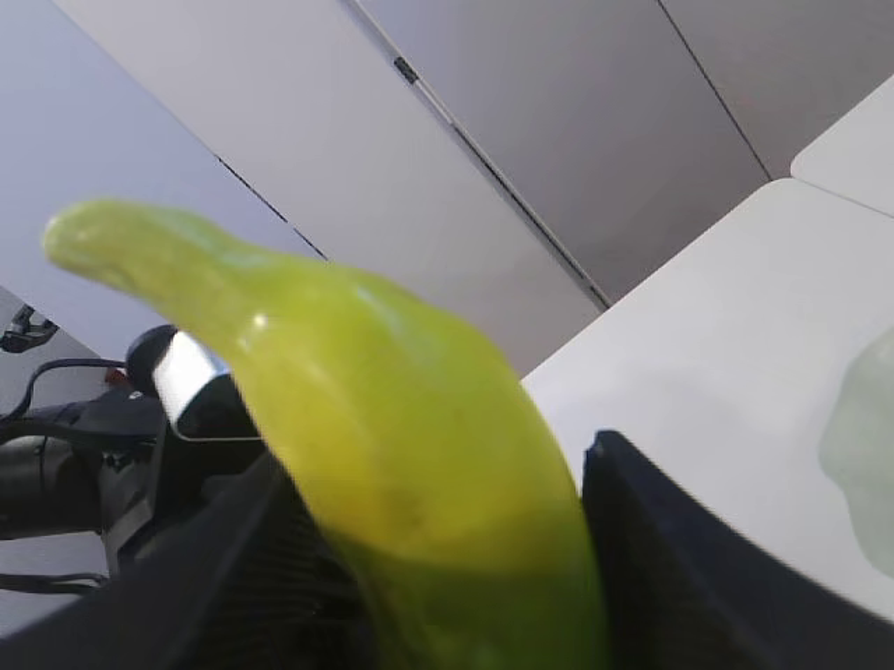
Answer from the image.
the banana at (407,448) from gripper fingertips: 0.030 m.
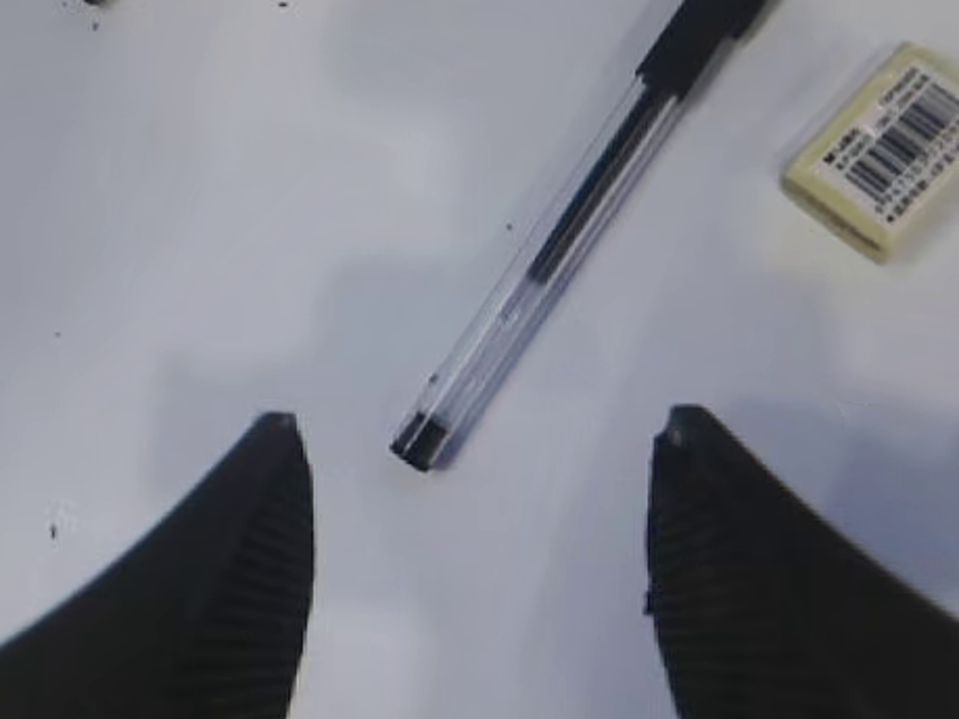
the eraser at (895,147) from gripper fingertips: 0.094 m.
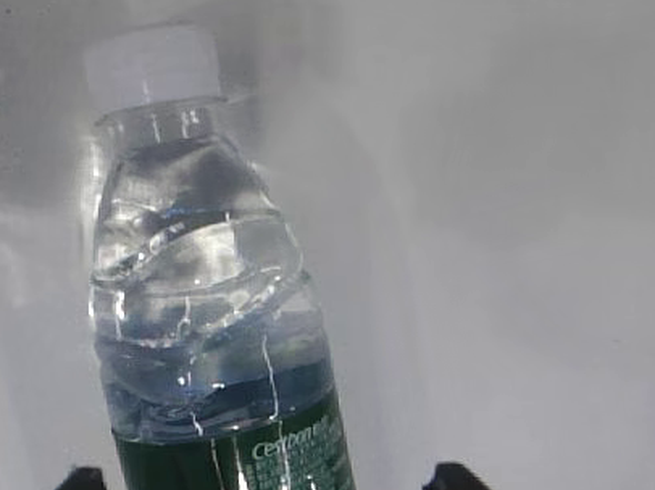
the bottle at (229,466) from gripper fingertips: 0.067 m.
